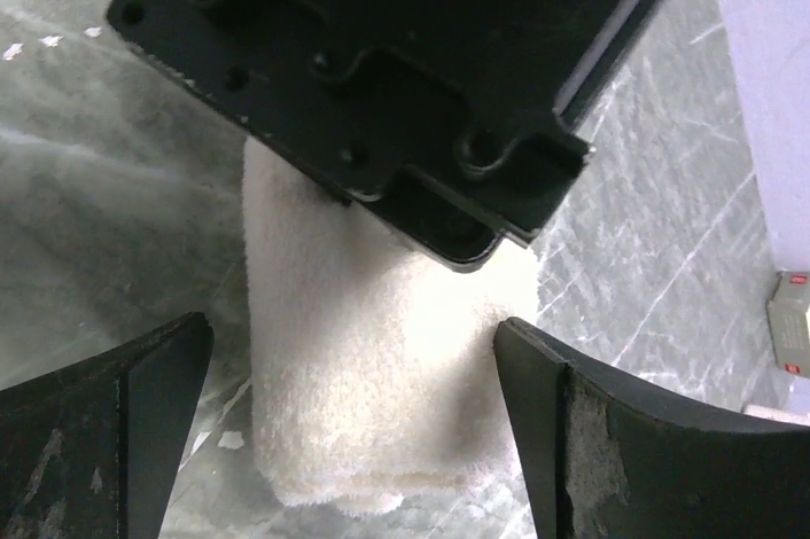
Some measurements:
[INFO] L/R offset from the gripper to the towel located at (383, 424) (cm): 0.9 right
